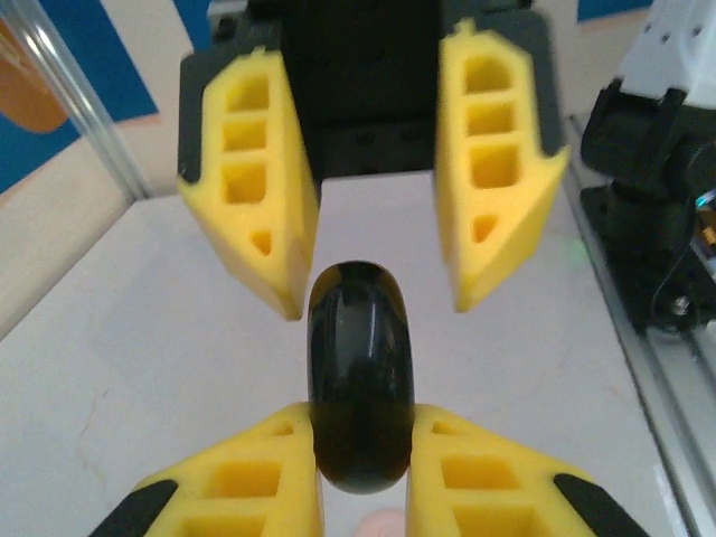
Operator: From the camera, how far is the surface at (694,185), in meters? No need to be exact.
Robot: 0.32 m.
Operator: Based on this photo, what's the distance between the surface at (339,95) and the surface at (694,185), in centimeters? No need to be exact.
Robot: My estimate is 31 cm.
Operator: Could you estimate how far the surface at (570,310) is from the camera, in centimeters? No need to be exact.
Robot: It's about 38 cm away.
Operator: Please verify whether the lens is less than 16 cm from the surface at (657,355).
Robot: Nope.
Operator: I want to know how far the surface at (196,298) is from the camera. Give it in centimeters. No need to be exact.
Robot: Maybe 53 cm.
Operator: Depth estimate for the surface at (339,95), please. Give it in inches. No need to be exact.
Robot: Roughly 5 in from the viewpoint.
